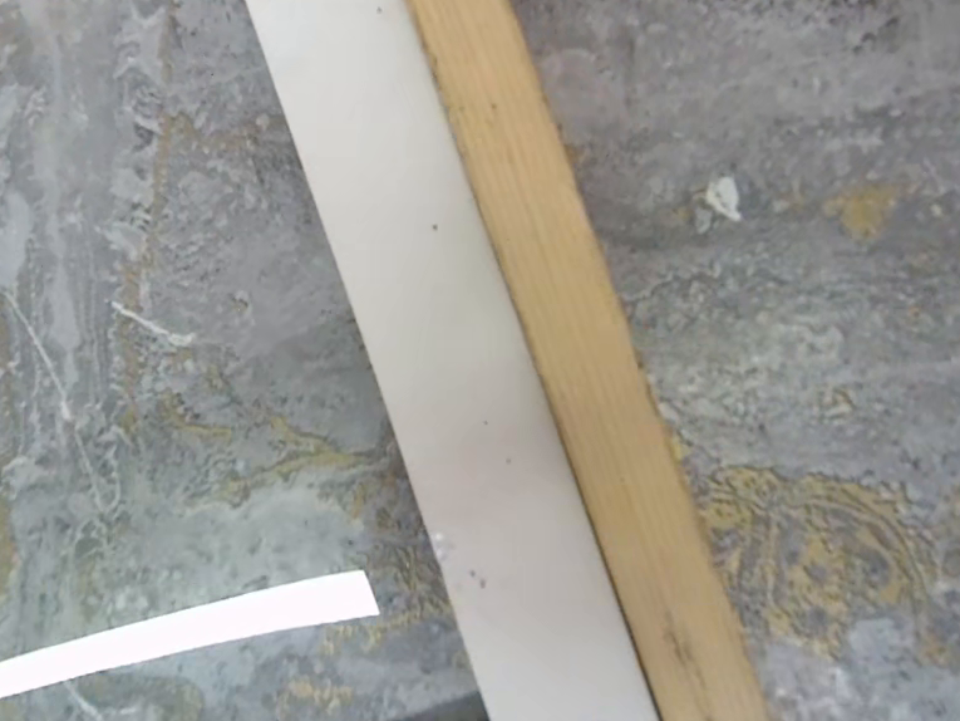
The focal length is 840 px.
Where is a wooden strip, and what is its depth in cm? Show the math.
Location: (658, 557)
Edge pixels: (523, 330), (617, 296)
Span in the image = √((617 − 523)² + (330 − 296)²) = 100 px
Actual span ≈ 1.4 cm
Depth = focal length × actual span ÷ span in the image = 840 × 1.4 ÷ 100 = 11.8 cm
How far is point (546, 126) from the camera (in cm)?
12.0
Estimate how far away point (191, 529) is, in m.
0.154
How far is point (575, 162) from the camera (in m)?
0.139
